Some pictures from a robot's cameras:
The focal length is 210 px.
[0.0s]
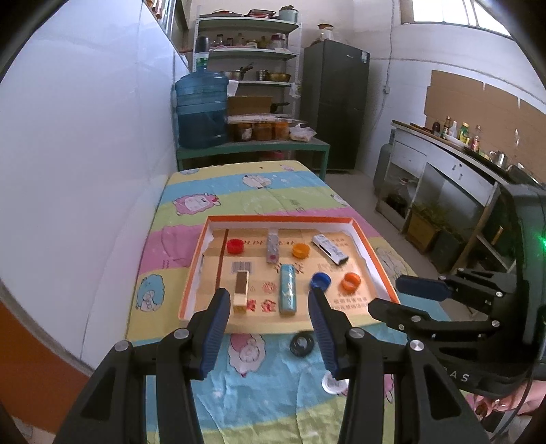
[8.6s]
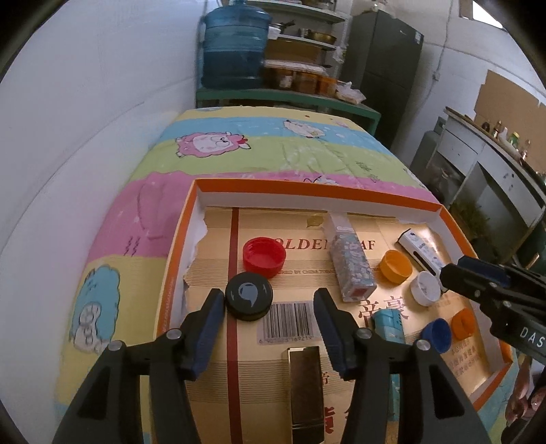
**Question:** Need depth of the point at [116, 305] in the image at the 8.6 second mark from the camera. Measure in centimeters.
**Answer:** 11.6

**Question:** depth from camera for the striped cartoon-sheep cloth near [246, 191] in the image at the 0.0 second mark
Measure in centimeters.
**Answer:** 55.3

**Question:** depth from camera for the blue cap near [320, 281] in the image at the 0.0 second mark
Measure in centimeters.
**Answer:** 30.7

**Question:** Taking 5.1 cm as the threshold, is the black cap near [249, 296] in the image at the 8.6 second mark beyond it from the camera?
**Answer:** yes

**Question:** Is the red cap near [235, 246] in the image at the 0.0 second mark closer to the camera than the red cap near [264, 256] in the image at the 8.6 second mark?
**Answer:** no

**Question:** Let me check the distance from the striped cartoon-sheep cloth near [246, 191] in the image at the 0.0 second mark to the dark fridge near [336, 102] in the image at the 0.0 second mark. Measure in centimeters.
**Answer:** 182.2

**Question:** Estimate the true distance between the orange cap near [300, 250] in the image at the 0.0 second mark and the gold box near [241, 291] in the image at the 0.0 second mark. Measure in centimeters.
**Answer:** 13.1

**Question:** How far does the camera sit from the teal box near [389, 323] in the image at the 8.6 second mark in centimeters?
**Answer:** 11.7

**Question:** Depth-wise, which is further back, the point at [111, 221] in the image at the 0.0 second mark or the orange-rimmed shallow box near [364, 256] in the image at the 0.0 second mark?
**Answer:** orange-rimmed shallow box near [364, 256] in the image at the 0.0 second mark

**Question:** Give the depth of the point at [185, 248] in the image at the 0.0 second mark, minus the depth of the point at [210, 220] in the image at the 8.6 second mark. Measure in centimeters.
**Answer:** 18.9

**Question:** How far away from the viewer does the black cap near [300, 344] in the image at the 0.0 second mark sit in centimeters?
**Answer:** 22.8

